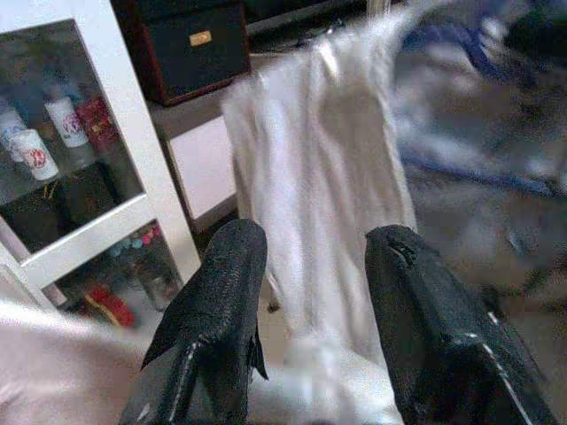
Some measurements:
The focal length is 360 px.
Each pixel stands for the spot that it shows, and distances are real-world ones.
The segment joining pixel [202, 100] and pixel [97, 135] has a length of 22.4 cm.
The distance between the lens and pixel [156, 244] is 80.5 cm.
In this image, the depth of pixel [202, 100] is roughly 77.7 cm.
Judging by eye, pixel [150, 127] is 67.7 cm from the camera.
